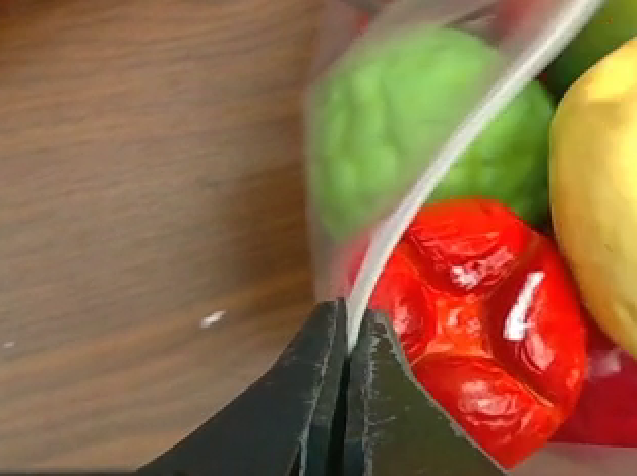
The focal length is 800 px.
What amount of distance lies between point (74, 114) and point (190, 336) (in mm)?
98

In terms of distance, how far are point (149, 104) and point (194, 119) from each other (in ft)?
0.06

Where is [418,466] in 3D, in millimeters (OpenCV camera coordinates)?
(10, 22, 78)

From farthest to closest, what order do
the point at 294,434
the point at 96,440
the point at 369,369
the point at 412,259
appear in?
the point at 96,440 → the point at 412,259 → the point at 369,369 → the point at 294,434

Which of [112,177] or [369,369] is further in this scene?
[112,177]

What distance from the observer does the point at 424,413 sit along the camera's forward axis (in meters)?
0.09

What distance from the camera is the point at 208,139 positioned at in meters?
0.33

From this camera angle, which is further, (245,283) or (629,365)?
(245,283)

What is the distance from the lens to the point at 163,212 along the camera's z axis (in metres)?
0.32

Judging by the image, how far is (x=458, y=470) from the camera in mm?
78

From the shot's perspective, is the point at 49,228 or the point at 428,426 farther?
the point at 49,228

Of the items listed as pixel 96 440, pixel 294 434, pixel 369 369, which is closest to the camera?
pixel 294 434

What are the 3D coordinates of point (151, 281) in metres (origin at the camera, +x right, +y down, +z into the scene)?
(-0.064, 0.017, 0.319)

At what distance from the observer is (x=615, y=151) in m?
0.16

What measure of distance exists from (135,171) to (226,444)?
0.25 meters

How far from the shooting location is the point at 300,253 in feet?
1.10

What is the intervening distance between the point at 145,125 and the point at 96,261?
0.187ft

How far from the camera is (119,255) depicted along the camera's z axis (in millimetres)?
317

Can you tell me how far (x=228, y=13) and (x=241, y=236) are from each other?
0.10 metres

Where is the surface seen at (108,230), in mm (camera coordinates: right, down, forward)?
(-80, -3, 317)

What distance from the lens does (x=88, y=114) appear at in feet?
1.05

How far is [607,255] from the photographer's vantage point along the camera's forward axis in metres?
0.16

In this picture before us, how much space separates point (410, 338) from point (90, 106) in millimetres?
205
